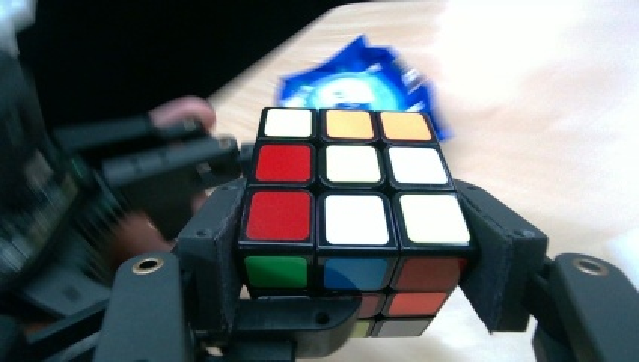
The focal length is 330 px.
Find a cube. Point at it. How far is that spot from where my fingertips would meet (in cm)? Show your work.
Where the fingertips would meet: at (344, 199), depth: about 11.2 cm
Cube: at (354, 168), depth: about 8.2 cm
Ahead = object depth - fingertip depth = 8.2 - 11.2 = -3.0 cm
Right of the fingertips: about 0.0 cm
Down from the fingertips: about -1.0 cm
Total distance = sqrt(ahead^2 + right^2 + down^2) = sqrt((-3.0)^2 + 0.0^2 + (-1.0)^2) = 3.2 cm
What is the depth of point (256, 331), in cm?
7.5
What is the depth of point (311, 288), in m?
0.07
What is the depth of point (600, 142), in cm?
21.8
